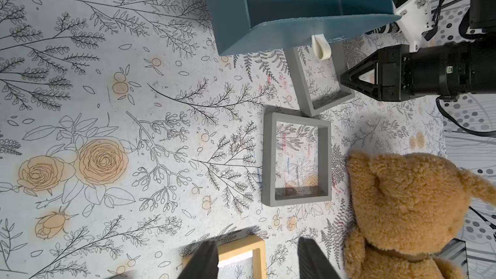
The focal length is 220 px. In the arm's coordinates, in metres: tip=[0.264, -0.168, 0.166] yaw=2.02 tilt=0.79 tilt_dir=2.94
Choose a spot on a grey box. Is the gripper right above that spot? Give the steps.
Grey box: pixel (271, 116)
Where the gripper would land: (174, 193)
Offset right in the picture ≈ 0.114 m
Offset up in the picture ≈ 0.084 m
Picture right, in the arm's axes = (cos(yaw), sin(yaw)) = (cos(2.02), sin(2.02)) = (-0.434, 0.901)
Picture up, in the arm's axes = (-sin(yaw), cos(yaw)) = (-0.901, -0.434)
Move = offset right × picture right + offset up × picture up = 0.114 × (-0.434, 0.901) + 0.084 × (-0.901, -0.434) = (-0.125, 0.066) m
Target = tip + move = (0.264, -0.168) + (-0.125, 0.066) = (0.139, -0.102) m
Length of the move = √((-0.125)² + 0.066²) = 0.141 m
Lined up (within 0.02 m)? 0.141 ≥ 0.02, so no
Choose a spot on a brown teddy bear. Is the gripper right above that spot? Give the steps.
Brown teddy bear: pixel (412, 192)
Where the gripper would land: (174, 193)
Offset right in the picture ≈ 0.291 m
Offset up in the picture ≈ -0.011 m
Picture right, in the arm's axes = (cos(yaw), sin(yaw)) = (cos(2.02), sin(2.02)) = (-0.434, 0.901)
Picture up, in the arm's axes = (-sin(yaw), cos(yaw)) = (-0.901, -0.434)
Move = offset right × picture right + offset up × picture up = 0.291 × (-0.434, 0.901) + (-0.011) × (-0.901, -0.434) = (-0.116, 0.267) m
Target = tip + move = (0.264, -0.168) + (-0.116, 0.267) = (0.148, 0.099) m
Length of the move = √((-0.116)² + 0.267²) = 0.291 m
Lined up (within 0.02 m)? 0.291 ≥ 0.02, so no
